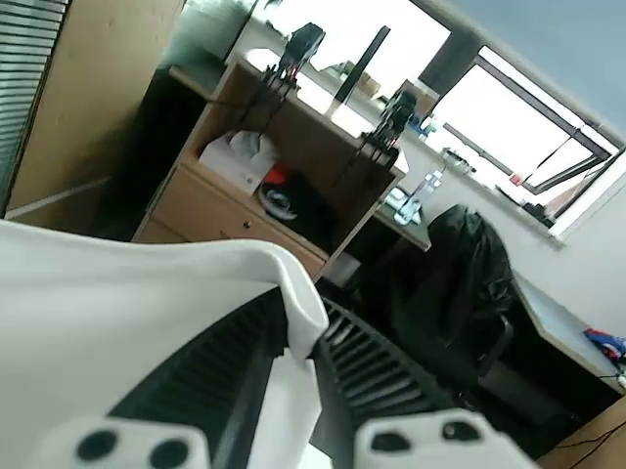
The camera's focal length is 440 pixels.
(1) distance camera the spot at <162, 93>
Solution: 1.84 meters
(2) Identify whichever of the spot at <413, 228> and the spot at <610, 400> lies farther from the camera.
Solution: The spot at <610, 400>
(3) Identify whichever of the spot at <448, 43> and the spot at <117, 103> lies farther from the camera.
Solution: The spot at <448, 43>
